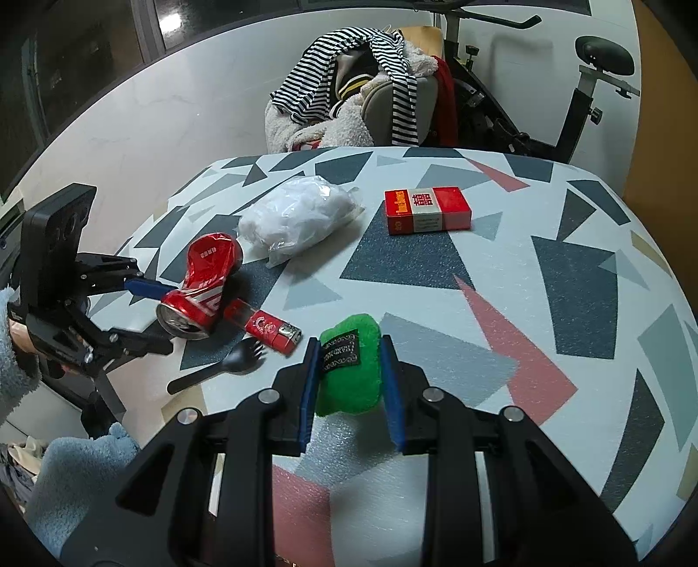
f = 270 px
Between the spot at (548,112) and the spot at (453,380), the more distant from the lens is the spot at (548,112).
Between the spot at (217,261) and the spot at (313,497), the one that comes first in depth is the spot at (313,497).
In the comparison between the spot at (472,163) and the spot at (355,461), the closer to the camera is the spot at (355,461).
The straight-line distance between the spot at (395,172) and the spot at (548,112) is 95 centimetres.
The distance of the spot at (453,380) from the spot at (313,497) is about 11 centimetres.
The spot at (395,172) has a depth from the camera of 38 centimetres.
